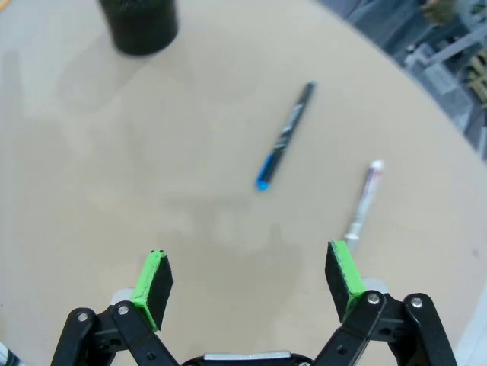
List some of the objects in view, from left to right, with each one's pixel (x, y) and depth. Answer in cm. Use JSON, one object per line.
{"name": "black cup", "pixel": [138, 27], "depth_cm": 22.0}
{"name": "black pen", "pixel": [263, 180], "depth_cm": 26.7}
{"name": "white pen", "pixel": [376, 168], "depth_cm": 29.3}

